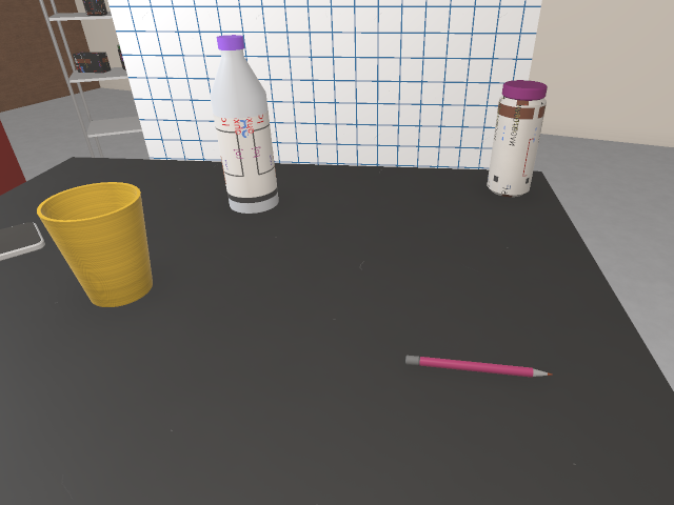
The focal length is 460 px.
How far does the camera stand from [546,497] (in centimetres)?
27.5

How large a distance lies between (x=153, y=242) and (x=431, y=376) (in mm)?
375

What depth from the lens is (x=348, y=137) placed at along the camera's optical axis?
0.995 metres

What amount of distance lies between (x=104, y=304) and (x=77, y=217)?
0.293ft

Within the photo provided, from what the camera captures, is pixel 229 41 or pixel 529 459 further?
pixel 229 41

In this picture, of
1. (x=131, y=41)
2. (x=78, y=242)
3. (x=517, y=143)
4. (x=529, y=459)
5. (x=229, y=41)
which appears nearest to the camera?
(x=529, y=459)

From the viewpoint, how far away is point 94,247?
41.7 cm

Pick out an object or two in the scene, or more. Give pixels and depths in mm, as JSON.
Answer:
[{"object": "bottle", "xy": [243, 130], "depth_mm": 567}, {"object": "cup", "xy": [102, 240], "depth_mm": 416}, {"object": "jar", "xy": [516, 137], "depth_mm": 590}, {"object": "pen", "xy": [474, 366], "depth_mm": 361}]

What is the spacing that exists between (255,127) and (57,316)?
294 mm

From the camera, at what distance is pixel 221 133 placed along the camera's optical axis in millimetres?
576

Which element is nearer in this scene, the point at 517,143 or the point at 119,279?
the point at 119,279

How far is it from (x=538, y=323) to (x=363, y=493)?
8.90 inches

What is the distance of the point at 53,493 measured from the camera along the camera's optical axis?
299 mm

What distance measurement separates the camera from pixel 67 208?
0.456 m

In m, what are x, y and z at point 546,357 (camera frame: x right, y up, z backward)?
(0.175, -0.088, -0.374)

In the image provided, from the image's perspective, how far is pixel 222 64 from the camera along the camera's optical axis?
0.547m

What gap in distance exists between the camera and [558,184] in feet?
7.078

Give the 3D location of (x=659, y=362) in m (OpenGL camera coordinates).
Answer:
(0.857, -0.292, -1.164)
